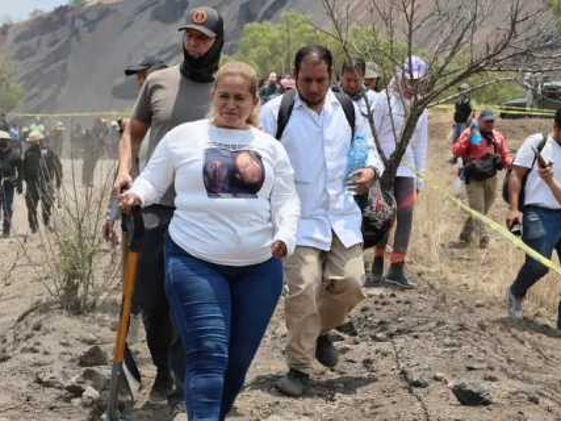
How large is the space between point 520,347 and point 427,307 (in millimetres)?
857

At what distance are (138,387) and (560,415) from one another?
2.09m

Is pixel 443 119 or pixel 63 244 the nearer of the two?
pixel 63 244

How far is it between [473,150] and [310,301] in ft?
25.0

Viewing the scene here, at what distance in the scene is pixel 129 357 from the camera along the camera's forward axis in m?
5.47

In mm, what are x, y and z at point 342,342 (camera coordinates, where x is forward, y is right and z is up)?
(7236, 394, -844)

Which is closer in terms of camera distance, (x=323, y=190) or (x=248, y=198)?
(x=248, y=198)

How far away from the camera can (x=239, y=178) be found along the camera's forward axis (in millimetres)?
4392

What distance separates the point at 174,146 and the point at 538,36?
13.0 ft

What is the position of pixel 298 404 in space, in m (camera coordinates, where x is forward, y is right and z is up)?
(5.74, 0.09, -0.98)

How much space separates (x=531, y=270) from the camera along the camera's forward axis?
8201mm

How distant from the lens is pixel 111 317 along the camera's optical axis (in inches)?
317

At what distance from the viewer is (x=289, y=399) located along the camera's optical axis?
5.81 metres

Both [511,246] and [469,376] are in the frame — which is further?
[511,246]

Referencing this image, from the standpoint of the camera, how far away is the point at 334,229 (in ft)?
18.9

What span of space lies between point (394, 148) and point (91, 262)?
8.53 feet

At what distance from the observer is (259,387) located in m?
6.05

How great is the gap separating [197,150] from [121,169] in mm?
896

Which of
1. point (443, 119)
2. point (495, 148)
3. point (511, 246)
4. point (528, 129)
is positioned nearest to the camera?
point (511, 246)

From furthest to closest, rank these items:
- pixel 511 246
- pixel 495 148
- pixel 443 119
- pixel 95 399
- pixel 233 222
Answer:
pixel 443 119, pixel 495 148, pixel 511 246, pixel 95 399, pixel 233 222

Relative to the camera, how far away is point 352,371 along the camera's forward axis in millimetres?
6498

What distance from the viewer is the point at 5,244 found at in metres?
16.6

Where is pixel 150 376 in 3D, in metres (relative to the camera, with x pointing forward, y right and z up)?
(6.29, -0.73, -0.93)
